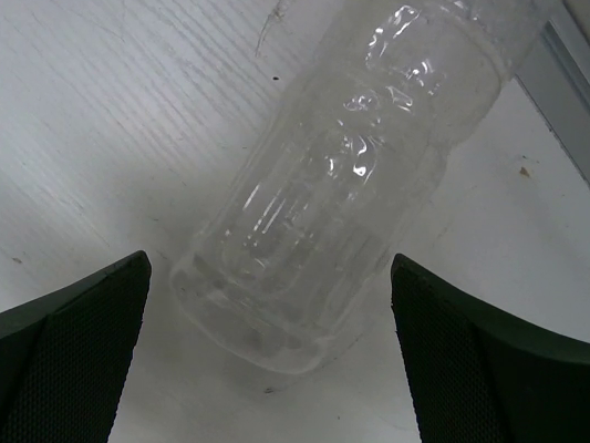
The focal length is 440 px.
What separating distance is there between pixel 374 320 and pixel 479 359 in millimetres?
128

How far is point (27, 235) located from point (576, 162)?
0.252 meters

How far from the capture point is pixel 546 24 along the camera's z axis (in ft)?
0.641

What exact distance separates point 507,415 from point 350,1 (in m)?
0.163

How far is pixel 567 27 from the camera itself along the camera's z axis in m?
0.198

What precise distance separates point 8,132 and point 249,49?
101 mm

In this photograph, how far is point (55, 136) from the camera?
0.557 ft

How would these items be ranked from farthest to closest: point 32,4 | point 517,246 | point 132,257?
point 517,246 > point 32,4 > point 132,257

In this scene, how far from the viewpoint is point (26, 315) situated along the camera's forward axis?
3.54 inches

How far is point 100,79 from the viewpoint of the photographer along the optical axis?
0.168 metres

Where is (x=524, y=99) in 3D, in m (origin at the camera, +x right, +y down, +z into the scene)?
(0.105, -0.056, 0.198)

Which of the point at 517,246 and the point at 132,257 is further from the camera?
the point at 517,246

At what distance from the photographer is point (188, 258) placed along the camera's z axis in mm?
187

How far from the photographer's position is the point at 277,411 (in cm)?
20.8

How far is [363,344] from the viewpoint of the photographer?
0.208m

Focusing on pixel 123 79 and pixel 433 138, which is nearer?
pixel 123 79

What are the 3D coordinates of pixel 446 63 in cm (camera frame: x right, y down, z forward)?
(6.6, -6.9, 18.9)

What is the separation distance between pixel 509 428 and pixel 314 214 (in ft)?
0.416

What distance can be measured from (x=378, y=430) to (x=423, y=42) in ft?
0.608

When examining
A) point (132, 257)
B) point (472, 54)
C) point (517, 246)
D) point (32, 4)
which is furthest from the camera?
point (517, 246)

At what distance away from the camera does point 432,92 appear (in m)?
0.190

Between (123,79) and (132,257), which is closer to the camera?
(132,257)

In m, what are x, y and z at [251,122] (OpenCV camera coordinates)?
(-0.018, -0.041, 0.181)
